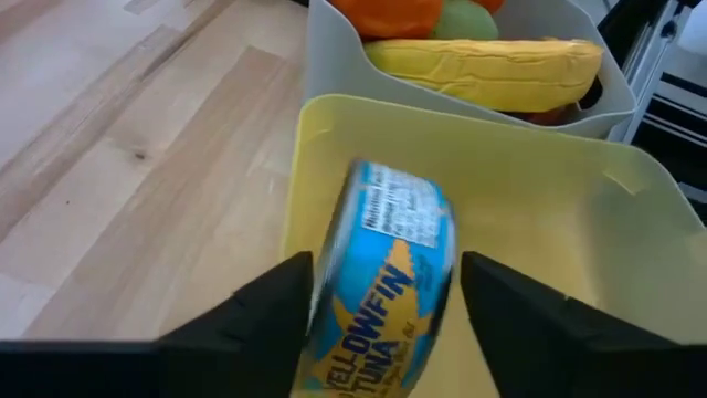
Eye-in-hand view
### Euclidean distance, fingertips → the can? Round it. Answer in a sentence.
Right now, the can is 1 inch from the gripper tips.

